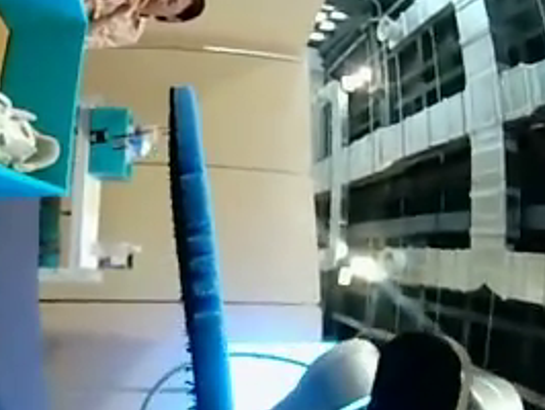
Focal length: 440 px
Prompt: Any idea how far the point at (85, 285) is from the point at (29, 210)? I need it in feet.
Response: ~4.7 feet

Prompt: What's the distance between the point at (76, 392) and the point at (533, 56)? I need it in feet.
Response: About 15.0 feet.

Prompt: Is distance camera to the point at (533, 56) smaller than 20 feet?
Response: Yes

Prompt: Say which is nearer to the lens: the point at (9, 39) or the point at (29, 210).
Response: The point at (9, 39) sits closer.

Prompt: Is the point at (76, 392) in front of the point at (232, 199), as seen from the camera?
Response: Yes

Prompt: depth of the point at (132, 343)
I need it in feet.
Response: Close to 6.7 feet.

